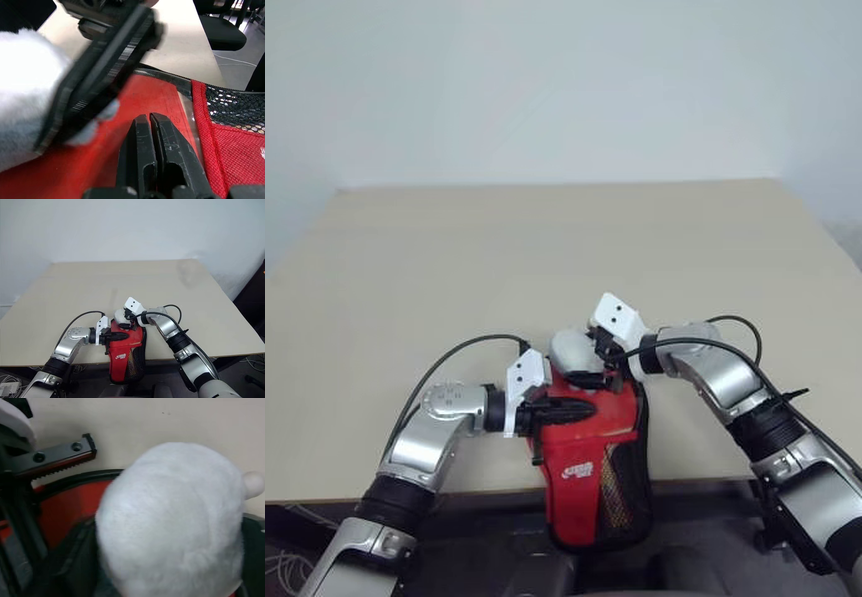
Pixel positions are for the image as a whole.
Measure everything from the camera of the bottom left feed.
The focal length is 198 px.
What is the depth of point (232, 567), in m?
0.081
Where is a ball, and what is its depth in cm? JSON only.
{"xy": [174, 523], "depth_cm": 7.1}
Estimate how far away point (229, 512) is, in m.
0.079
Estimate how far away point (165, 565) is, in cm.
7.1
